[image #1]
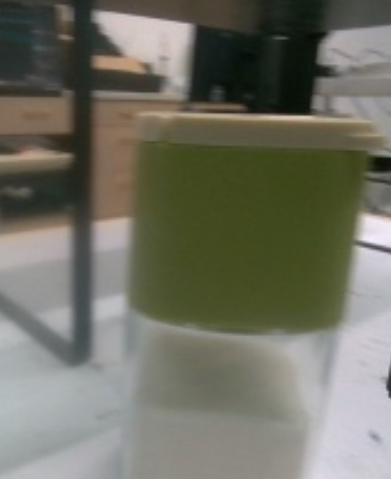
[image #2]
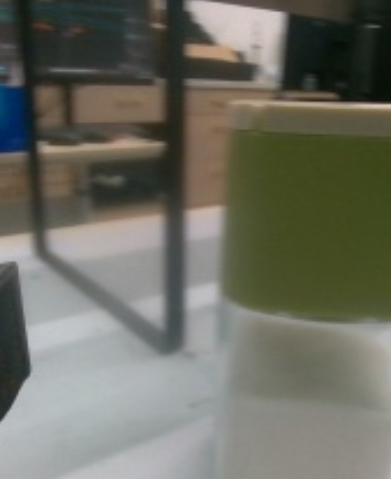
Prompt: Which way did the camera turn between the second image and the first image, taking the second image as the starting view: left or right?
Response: right

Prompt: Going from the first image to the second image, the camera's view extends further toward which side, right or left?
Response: left

